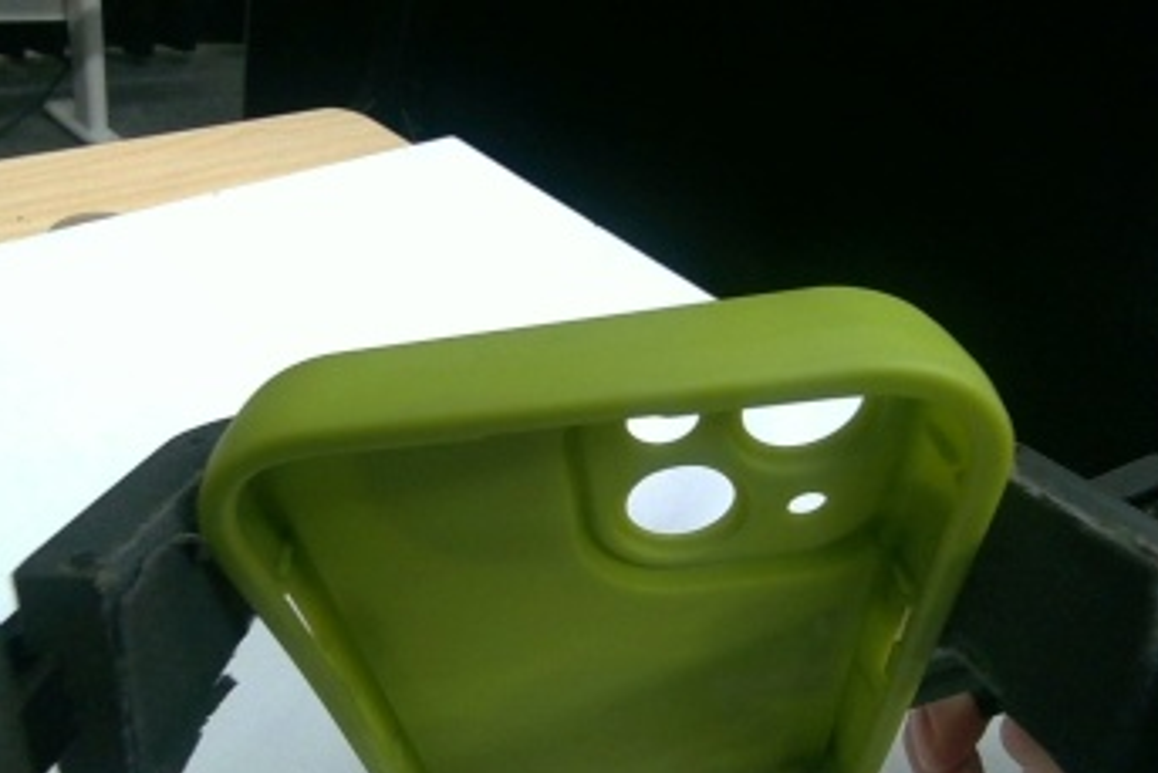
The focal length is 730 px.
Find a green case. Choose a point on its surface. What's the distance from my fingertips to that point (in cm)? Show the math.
Where the fingertips would meet: at (586, 447), depth ≈ 11.2 cm
Green case: at (565, 649), depth ≈ 9.4 cm
Ahead = object depth − fingertip depth = 9.4 − 11.2 = -1.8 cm
Right of the fingertips ≈ -0.4 cm
Down from the fingertips ≈ 2.5 cm
Total distance = √(ahead² + right² + down²) = √((-1.8)² + (-0.4)² + 2.5²) = 3.1 cm
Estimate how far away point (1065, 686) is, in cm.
6.9
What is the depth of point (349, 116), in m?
0.532
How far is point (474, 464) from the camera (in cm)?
7.8
